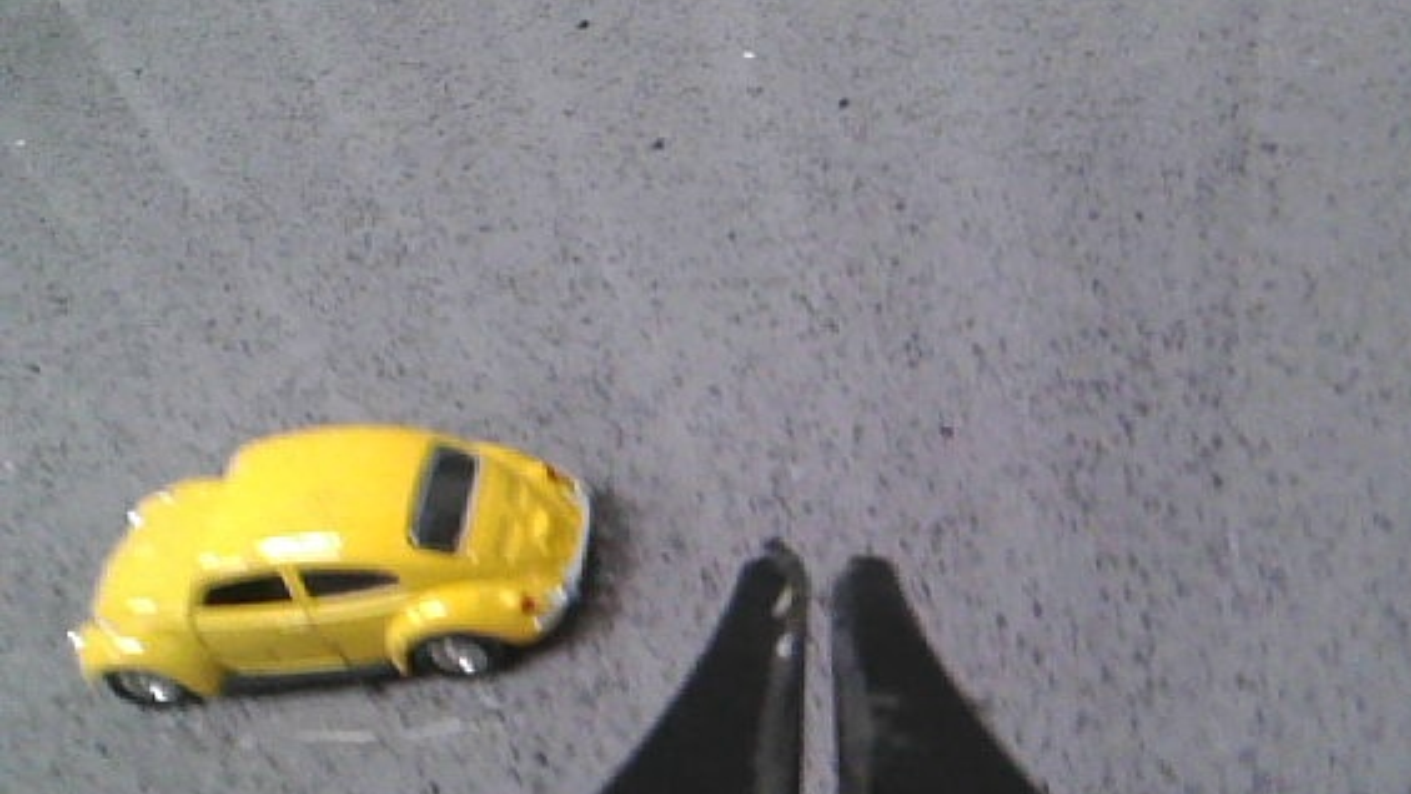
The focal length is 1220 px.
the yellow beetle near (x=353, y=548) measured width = 4.9 cm
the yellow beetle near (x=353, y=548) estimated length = 10.3 cm
